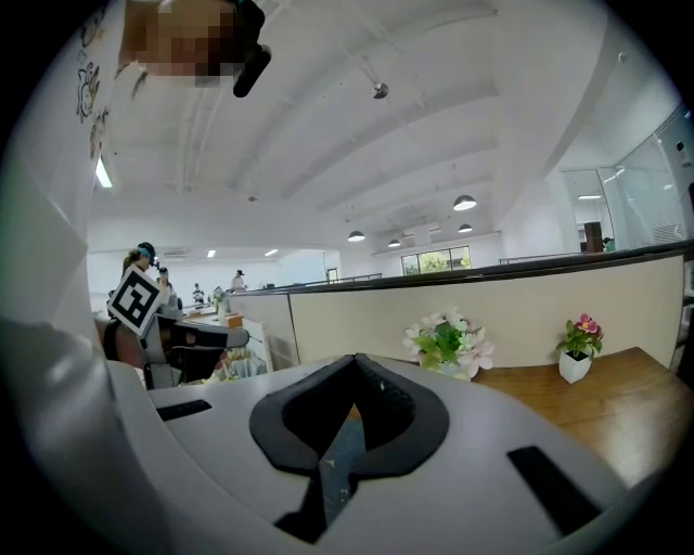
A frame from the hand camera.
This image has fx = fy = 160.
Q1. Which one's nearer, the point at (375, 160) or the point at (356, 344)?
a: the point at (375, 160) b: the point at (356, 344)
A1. b: the point at (356, 344)

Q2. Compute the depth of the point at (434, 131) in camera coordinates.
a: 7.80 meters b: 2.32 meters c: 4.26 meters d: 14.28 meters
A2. b: 2.32 meters

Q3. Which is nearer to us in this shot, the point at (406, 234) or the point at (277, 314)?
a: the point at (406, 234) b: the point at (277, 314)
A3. b: the point at (277, 314)

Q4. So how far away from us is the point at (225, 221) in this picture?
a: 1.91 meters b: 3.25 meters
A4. b: 3.25 meters

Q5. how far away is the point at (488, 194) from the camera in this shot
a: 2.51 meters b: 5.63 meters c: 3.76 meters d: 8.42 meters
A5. c: 3.76 meters

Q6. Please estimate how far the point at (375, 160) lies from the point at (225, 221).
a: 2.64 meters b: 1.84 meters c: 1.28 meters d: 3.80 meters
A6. d: 3.80 meters

